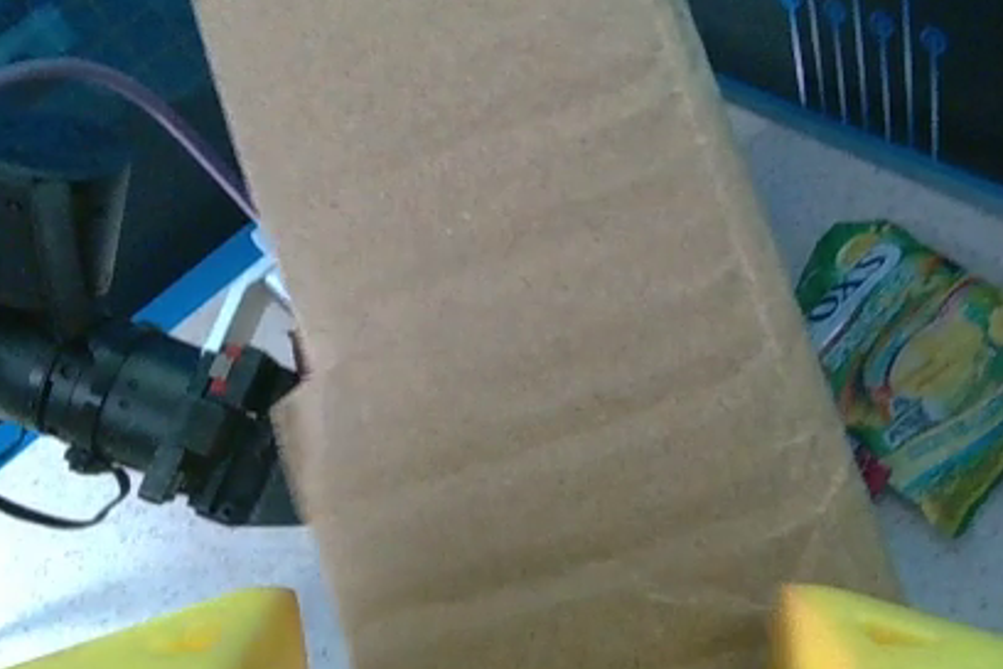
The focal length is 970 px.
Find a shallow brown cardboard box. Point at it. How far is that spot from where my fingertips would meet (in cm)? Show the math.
Where the fingertips would meet: pixel (534, 635), depth ~ 9.3 cm
Shallow brown cardboard box: pixel (569, 453), depth ~ 9.9 cm
Ahead = object depth - fingertip depth = 9.9 - 9.3 = 0.6 cm
Right of the fingertips ~ 0.4 cm
Down from the fingertips ~ -1.7 cm
Distance = sqrt(ahead**2 + right**2 + down**2) = sqrt(0.6**2 + 0.4**2 + (-1.7)**2) = 1.8 cm
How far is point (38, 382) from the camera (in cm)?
37.3
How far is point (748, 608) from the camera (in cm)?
9.5
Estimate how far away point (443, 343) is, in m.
0.102
